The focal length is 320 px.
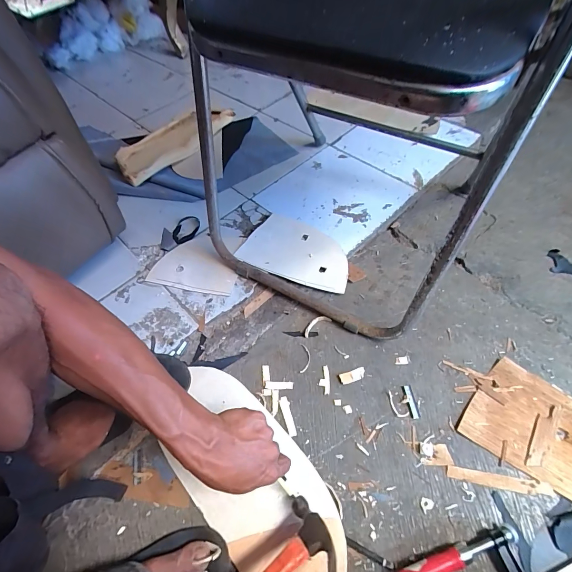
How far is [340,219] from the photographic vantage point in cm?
75.0

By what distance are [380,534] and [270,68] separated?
0.578m

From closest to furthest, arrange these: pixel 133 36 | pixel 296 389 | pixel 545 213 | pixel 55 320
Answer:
pixel 55 320 < pixel 296 389 < pixel 545 213 < pixel 133 36

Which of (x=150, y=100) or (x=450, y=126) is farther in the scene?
(x=150, y=100)

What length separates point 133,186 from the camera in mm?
832

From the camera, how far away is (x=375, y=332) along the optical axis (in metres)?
0.564

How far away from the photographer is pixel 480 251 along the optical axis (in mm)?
668

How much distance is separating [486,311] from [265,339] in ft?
1.356

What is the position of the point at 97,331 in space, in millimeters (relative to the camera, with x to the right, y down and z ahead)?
(-188, 46, 320)

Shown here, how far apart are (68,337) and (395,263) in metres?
0.579

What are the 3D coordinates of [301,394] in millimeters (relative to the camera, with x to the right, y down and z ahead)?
(26, 182, 538)

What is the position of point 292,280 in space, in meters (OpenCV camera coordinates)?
(0.013, -0.012, 0.658)

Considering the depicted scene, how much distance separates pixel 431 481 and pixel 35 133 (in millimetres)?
761

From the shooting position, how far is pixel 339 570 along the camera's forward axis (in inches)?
15.53

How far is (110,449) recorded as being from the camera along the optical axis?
50.9 centimetres

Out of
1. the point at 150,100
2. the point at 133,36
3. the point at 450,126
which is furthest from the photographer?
the point at 133,36

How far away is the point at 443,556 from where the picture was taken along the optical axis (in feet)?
1.280

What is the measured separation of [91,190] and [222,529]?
0.570m

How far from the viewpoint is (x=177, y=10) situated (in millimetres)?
1068

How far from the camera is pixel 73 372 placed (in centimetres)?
31.5

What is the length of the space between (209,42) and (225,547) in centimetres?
60.7

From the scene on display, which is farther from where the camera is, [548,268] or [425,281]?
[548,268]

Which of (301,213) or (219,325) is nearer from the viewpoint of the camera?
(219,325)
